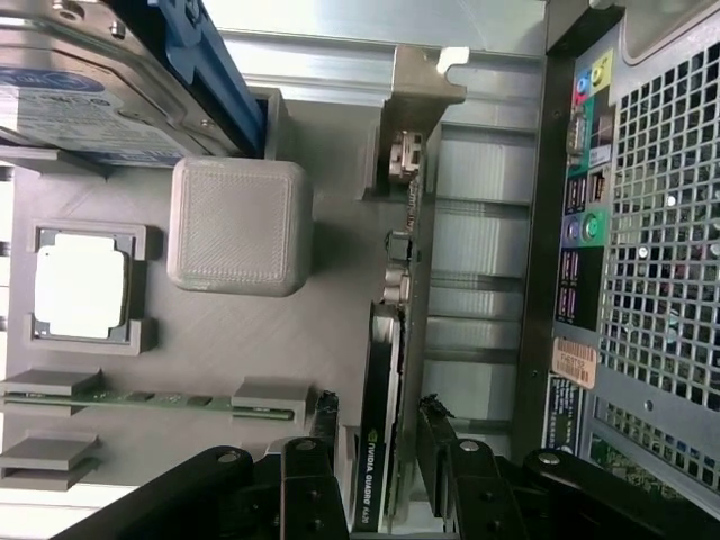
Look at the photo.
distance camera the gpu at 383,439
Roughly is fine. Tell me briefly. The depth of the gpu at 383,439 is 16 cm.
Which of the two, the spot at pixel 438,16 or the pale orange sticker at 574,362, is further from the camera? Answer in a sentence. Of the spot at pixel 438,16 and the pale orange sticker at 574,362, the one with the larger depth is the spot at pixel 438,16.
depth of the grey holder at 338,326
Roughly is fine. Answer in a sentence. Measured from the camera, the grey holder at 338,326 is 23 cm away.
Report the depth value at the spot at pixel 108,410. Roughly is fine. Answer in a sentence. The distance from the camera to the spot at pixel 108,410 is 23 cm.
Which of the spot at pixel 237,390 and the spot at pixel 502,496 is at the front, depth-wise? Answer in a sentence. Measured from the camera, the closer of the spot at pixel 237,390 and the spot at pixel 502,496 is the spot at pixel 502,496.
